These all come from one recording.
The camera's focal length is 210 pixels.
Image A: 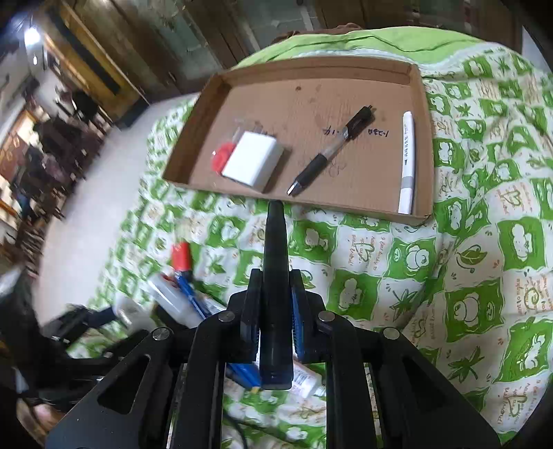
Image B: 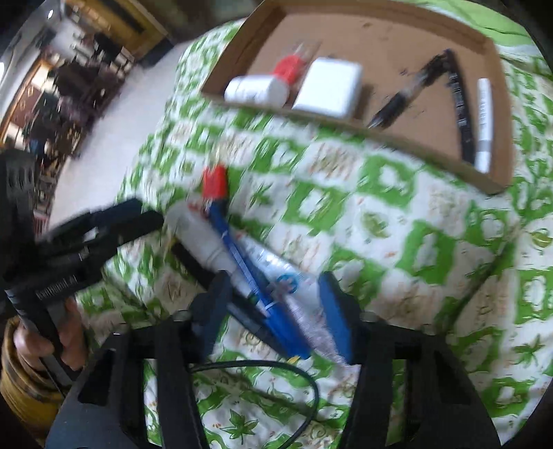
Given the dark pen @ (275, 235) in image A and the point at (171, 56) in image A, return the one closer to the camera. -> dark pen @ (275, 235) in image A
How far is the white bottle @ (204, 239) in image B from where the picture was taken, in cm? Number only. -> 15.8
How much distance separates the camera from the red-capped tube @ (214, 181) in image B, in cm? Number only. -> 18.2
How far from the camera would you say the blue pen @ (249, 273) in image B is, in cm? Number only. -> 15.1
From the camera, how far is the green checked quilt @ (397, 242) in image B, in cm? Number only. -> 12.6
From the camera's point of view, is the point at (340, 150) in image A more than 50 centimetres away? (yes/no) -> No
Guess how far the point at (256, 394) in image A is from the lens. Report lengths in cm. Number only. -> 14.9
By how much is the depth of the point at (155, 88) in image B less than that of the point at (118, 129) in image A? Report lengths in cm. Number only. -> 77.6
